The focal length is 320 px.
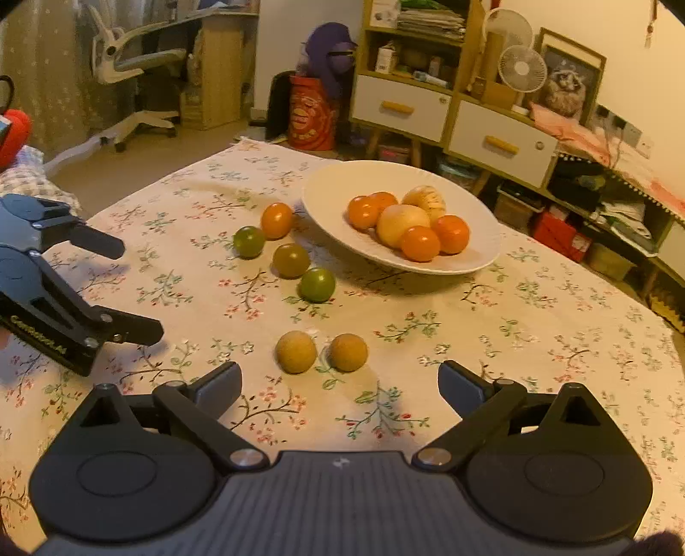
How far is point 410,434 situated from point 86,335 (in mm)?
189

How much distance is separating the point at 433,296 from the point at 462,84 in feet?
3.241

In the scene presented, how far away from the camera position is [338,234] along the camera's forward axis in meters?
0.266

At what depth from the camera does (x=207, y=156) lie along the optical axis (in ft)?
4.106

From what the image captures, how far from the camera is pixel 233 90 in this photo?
1.515 meters

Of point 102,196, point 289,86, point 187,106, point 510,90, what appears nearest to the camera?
point 510,90

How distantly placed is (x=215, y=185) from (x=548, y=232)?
1.095 m

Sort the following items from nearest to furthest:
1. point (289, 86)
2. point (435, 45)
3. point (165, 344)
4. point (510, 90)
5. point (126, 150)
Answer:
point (165, 344), point (510, 90), point (435, 45), point (289, 86), point (126, 150)

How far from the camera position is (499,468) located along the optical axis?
0.046 meters

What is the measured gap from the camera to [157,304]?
22.9 cm

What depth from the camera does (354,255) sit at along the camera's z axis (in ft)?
1.003

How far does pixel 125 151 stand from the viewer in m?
1.303

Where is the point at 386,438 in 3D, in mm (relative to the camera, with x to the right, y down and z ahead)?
(28, 88, 173)

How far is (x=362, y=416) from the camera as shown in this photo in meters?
0.185

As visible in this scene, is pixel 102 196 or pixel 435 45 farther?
pixel 102 196

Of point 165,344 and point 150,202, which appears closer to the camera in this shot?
point 165,344

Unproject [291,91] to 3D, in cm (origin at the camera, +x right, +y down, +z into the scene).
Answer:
(-21.1, -88.0, 119.2)

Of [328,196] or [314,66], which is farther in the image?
[314,66]

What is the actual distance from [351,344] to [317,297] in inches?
2.29

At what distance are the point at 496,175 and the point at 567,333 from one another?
0.979 meters

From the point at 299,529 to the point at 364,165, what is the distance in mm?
386

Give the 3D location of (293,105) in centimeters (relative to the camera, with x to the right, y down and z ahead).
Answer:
(-20.4, -82.2, 122.7)

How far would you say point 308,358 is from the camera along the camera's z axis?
20.0 cm
